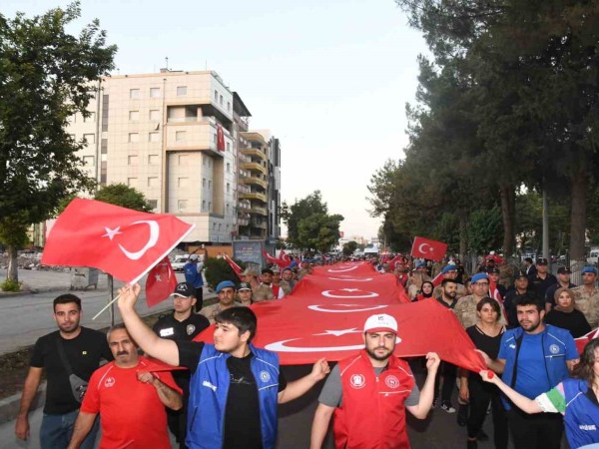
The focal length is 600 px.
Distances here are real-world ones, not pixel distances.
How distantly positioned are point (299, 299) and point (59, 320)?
20.6 feet

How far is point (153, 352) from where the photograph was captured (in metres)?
3.66

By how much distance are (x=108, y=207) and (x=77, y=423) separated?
1.87 m

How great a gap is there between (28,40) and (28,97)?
116 centimetres

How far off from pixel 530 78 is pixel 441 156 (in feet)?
26.7

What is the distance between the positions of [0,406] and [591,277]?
25.3ft

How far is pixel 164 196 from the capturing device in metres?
70.1

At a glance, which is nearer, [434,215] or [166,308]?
[166,308]

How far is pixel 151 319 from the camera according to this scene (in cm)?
1664

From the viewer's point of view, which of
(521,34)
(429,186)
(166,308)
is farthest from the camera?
(429,186)

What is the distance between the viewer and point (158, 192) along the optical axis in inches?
2773

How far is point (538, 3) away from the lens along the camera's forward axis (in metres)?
13.7

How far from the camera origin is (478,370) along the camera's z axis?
4437 millimetres

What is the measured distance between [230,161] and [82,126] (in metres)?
18.6

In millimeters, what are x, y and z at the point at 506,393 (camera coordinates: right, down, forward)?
(1349, 1103, 3865)

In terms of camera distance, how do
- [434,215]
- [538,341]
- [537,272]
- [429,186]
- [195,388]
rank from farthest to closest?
[434,215] → [429,186] → [537,272] → [538,341] → [195,388]

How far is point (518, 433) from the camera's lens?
4.59 metres

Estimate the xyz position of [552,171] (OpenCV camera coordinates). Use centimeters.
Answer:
(918, -194, 2144)

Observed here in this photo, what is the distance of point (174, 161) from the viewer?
70.7m

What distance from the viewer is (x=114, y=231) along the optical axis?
15.7 ft

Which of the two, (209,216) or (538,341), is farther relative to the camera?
(209,216)

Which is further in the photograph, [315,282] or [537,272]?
[315,282]

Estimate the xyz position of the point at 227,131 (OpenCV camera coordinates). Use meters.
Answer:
(-9.12, -11.80, 76.65)
